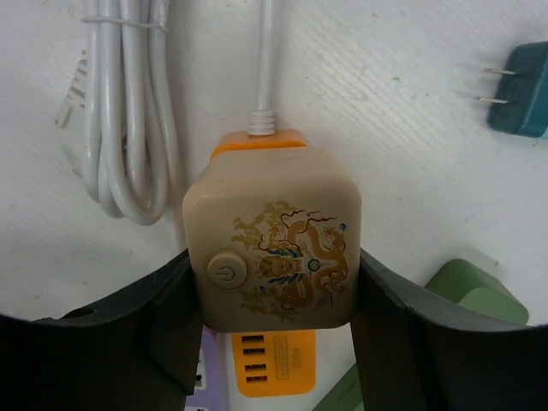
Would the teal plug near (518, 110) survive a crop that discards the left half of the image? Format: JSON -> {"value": "yes"}
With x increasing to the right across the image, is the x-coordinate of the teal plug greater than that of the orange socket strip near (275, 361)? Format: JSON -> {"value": "yes"}
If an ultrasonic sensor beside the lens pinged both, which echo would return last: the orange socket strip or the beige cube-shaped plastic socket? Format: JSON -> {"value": "the orange socket strip"}
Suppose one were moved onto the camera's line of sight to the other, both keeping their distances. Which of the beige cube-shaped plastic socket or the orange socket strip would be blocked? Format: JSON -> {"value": "the orange socket strip"}
